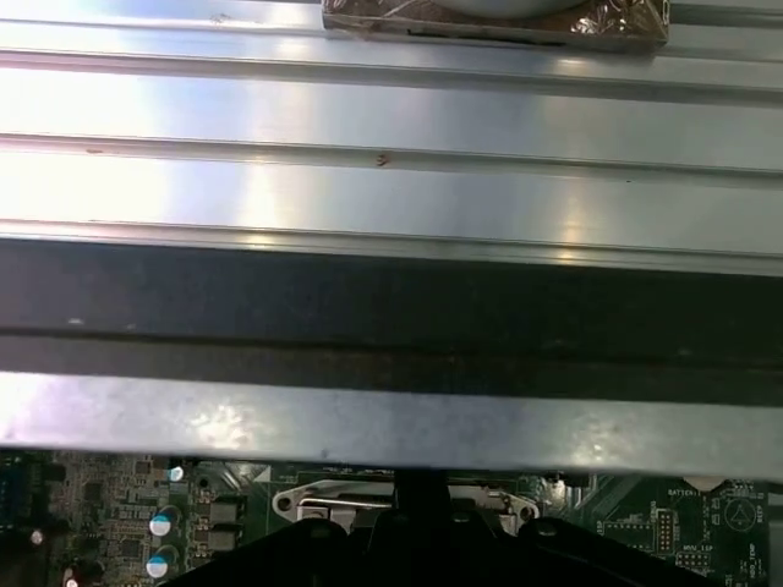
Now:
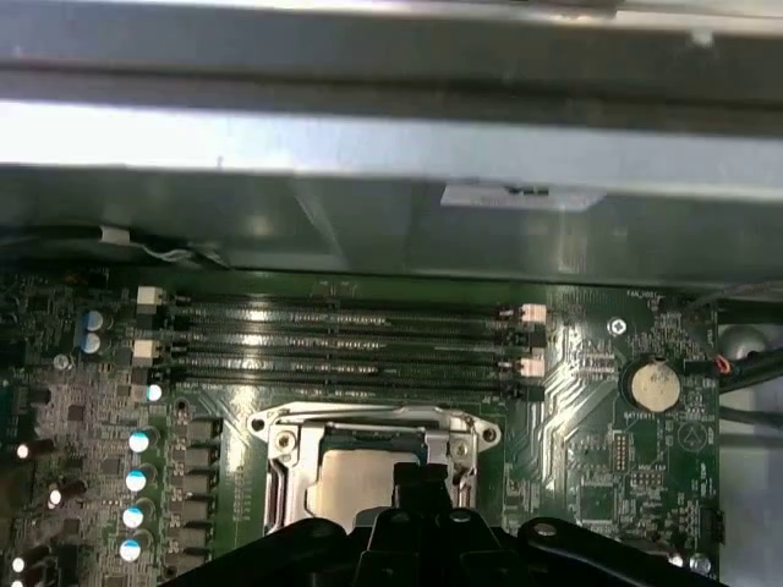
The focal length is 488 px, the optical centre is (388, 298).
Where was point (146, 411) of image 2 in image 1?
[166, 489]
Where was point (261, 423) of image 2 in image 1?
[287, 502]
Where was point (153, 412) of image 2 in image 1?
[174, 490]
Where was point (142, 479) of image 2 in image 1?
[163, 565]
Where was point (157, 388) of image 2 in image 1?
[178, 469]
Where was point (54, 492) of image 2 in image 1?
[70, 579]
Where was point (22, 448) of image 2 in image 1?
[36, 534]
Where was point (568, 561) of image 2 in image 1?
on the gripper
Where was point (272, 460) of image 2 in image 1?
hidden
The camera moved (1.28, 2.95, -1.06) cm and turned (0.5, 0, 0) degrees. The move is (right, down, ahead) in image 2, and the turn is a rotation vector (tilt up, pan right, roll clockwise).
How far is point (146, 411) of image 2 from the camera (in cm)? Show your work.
In image 1: (166, 489)
Lens distortion: small
With the camera's turn undone = (166, 489) rotated by (-0.5, 0, 0) degrees = (165, 494)
Disparity in y = 494 − 411 = 83 px
Pixels from centre = 494 − 298 = 196 px
Depth = (focal length × move down − pixels from centre × move ahead) / disparity = (488 × 2.95 − 196 × (-1.06)) / 83 = (1439.6 − (-207.76)) / 83 = 1647.36 / 83 = 19.8 cm
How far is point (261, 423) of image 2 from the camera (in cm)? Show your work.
In image 1: (287, 502)
Lens distortion: small
With the camera's turn undone = (287, 502) rotated by (-0.5, 0, 0) degrees = (287, 507)
Disparity in y = 507 − 423 = 84 px
Pixels from centre = 507 − 298 = 209 px
Depth = (focal length × move down − pixels from centre × move ahead) / disparity = (488 × 2.95 − 209 × (-1.06)) / 84 = (1439.6 − (-221.54)) / 84 = 1661.14 / 84 = 19.8 cm
